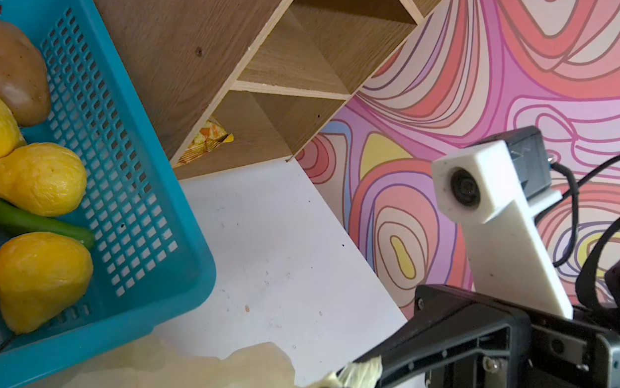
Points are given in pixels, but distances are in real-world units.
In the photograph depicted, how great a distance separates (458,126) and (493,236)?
48.8cm

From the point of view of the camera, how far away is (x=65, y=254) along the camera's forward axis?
0.248 m

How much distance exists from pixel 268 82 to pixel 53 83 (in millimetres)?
207

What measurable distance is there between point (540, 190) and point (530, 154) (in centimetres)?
1.7

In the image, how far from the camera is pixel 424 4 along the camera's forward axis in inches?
19.84

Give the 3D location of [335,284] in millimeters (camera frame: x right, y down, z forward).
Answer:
(44, 141, 541)

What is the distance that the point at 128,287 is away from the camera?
0.950 ft

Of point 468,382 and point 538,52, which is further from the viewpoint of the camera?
point 538,52

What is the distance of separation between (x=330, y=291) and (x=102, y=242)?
32.5 centimetres

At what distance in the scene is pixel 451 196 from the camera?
16.4 cm

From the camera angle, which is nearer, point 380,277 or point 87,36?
point 87,36

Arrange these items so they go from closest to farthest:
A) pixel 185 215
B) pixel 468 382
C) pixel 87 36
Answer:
pixel 468 382 → pixel 185 215 → pixel 87 36

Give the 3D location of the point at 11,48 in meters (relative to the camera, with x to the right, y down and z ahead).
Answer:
(-0.254, -0.115, 0.314)

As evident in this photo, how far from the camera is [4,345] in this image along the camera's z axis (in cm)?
23.8

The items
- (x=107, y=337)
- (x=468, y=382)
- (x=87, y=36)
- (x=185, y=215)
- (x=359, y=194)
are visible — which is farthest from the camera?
(x=359, y=194)

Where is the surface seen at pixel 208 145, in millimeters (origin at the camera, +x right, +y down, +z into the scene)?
(-132, -58, 458)

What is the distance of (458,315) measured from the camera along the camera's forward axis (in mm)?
149

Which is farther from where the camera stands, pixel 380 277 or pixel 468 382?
pixel 380 277

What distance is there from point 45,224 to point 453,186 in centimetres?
31.0

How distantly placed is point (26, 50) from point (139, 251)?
0.650ft

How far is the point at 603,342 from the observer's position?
0.117 meters

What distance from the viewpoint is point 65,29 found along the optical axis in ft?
1.155

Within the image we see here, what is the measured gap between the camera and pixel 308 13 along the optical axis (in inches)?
23.02
